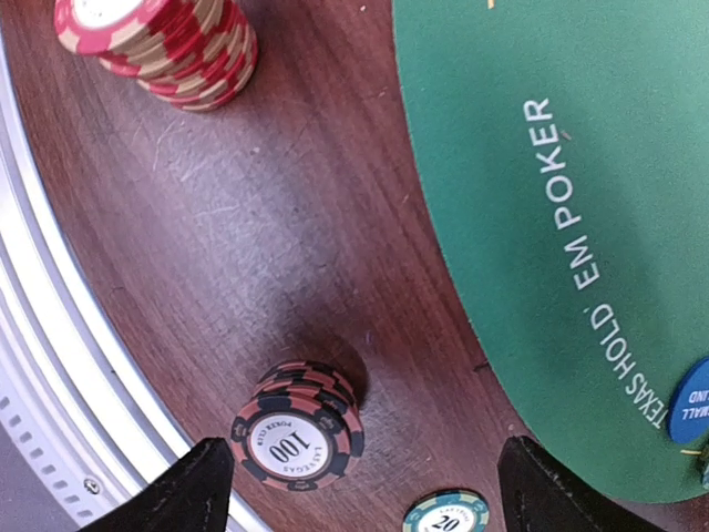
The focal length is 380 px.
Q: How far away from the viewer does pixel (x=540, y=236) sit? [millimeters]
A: 121mm
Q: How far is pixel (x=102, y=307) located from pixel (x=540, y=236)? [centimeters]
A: 17.1cm
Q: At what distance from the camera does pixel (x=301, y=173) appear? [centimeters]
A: 12.1cm
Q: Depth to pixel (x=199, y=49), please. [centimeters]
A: 8.1cm
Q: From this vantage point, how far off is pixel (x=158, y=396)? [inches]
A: 5.3in
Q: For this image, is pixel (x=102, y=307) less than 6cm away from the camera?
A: nope
